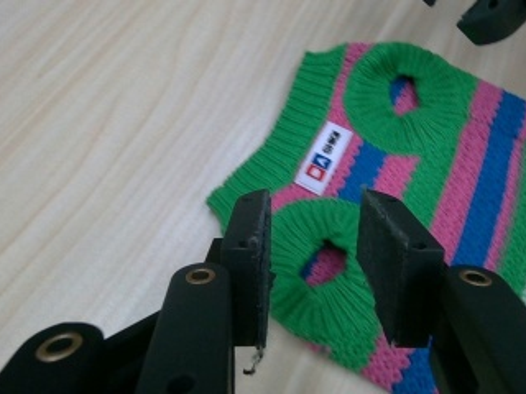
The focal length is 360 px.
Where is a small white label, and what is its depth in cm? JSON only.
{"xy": [314, 176], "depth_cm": 16.8}
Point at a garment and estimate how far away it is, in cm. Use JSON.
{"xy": [396, 127], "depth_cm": 18.4}
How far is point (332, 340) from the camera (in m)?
0.142
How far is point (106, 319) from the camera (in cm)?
15.0
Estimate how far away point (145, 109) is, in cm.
19.1
